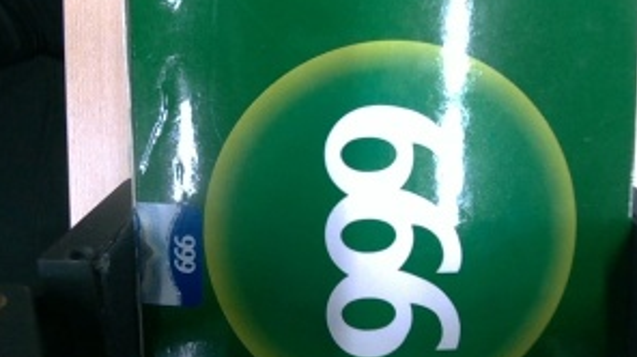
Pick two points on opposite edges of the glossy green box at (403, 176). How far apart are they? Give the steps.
Actual size ≈ 7.7 cm
Edge pixels: (134, 176), (629, 176)
Size in pixels = 629 - 134 = 495 px
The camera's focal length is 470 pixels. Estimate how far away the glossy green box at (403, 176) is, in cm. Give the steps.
Distance = focal length × actual size / size in pixels = 470 × 7.7 / 495 = 7.3 cm
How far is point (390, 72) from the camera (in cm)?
6.9
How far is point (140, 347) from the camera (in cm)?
7.7
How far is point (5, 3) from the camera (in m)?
0.371
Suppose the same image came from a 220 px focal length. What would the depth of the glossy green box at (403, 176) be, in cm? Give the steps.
Distance = focal length × actual size / size in pixels = 220 × 7.7 / 495 = 3.4 cm
